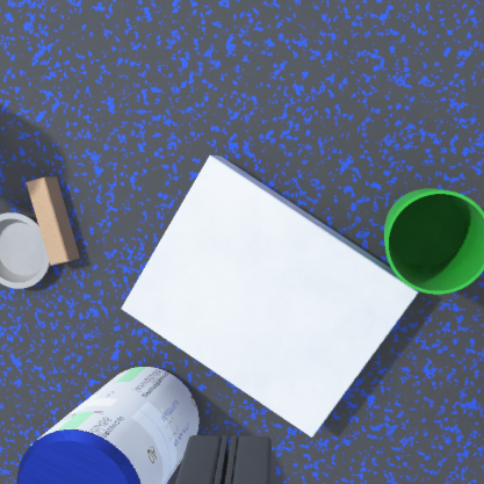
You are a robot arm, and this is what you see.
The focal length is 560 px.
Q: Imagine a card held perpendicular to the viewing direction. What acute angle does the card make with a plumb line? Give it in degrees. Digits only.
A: 75
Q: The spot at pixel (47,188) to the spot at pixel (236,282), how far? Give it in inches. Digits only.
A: 5.6
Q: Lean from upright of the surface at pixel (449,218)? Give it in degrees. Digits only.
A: 90
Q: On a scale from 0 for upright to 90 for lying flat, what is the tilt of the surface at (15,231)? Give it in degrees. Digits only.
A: 90
